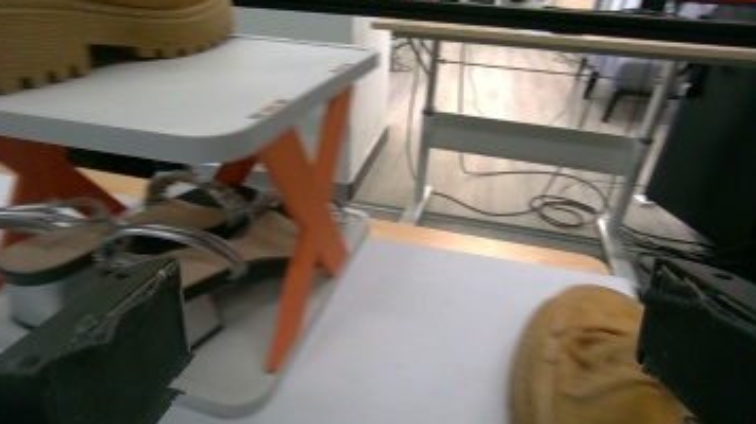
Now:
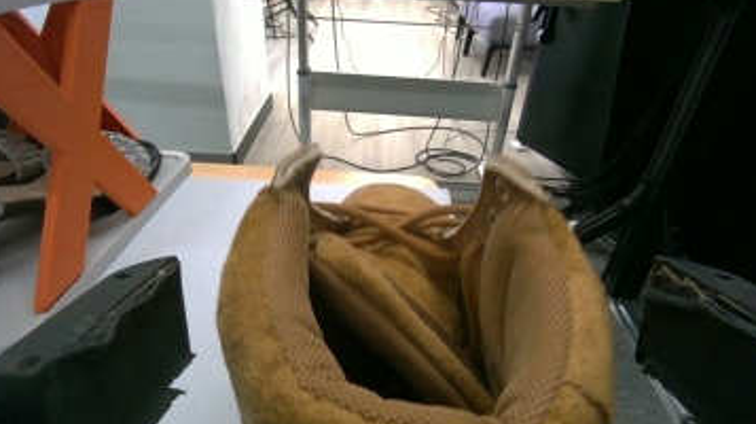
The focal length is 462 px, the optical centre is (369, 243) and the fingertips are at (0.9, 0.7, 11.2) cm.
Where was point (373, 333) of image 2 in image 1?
out of view
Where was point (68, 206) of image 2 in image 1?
[302, 276]
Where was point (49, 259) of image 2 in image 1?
[284, 323]
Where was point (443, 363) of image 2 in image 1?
out of view
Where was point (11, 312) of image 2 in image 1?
[243, 368]
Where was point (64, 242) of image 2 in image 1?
[295, 308]
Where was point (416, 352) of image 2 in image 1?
out of view
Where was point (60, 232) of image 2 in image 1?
[295, 299]
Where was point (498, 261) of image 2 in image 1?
out of view
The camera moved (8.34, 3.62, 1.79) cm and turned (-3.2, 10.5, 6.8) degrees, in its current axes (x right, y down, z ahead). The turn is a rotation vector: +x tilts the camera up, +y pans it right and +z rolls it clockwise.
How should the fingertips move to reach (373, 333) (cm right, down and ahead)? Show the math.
Match in image 1: out of view, so can't triangulate
Depth ≈ 12.2 cm
Right of the camera = (x - centre x) · depth / focal length = (373 - 369) · 12.2 / 462 = 0.1 cm
Down from the camera = (y - centre y) · depth / focal length = (333 - 243) · 12.2 / 462 = 2.4 cm
From the fingertips = (right, down, depth) - fingertips = (0.1, 2.4, 12.2) - (0.9, 0.7, 11.2) = (-0.8, 1.7, 1.0) cm
Between the fingers? no
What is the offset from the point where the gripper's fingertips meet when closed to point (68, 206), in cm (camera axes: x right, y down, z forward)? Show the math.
Match in image 1: (302, 276)
Lens distortion: small
Without the rotation = (302, 276) rotated by (3.2, -10.5, -6.8) degrees = (216, 264)
Disparity in x = 216 - 68 = 148 px
Pixels from centre = 216 - 369 = -153 px
Depth = (focal length · move right - pixels from centre · move ahead) / disparity = (462 · 8.34 - (-153) · 1.79) / 148 = (3853.08 - (-273.87)) / 148 = 4126.95 / 148 = 27.9 cm
Right of the camera ≈ -18.4 cm
Down from the camera ≈ -2.2 cm
From the fingertips = (right, down, depth) - fingertips = (-18.4, -2.2, 27.9) - (0.9, 0.7, 11.2) = (-19.3, -2.9, 16.7) cm
Between the fingers? no
